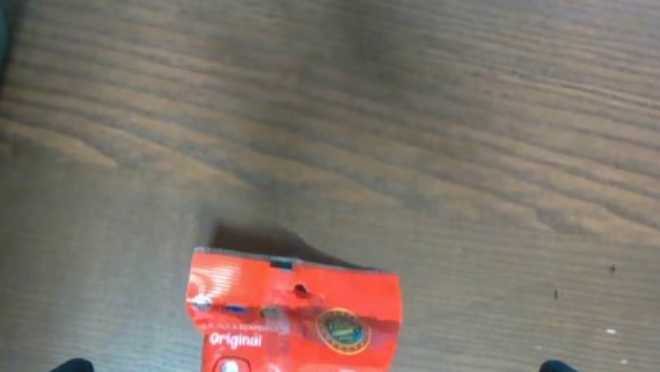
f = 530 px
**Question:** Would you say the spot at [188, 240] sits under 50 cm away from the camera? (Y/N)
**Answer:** Y

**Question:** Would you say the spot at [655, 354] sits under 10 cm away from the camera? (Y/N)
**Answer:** N

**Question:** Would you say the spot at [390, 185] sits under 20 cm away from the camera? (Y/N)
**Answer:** N

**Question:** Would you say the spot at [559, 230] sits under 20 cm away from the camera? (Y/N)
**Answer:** N

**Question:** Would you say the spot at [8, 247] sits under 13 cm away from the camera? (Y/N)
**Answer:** N

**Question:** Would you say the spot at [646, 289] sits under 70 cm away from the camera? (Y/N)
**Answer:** Y

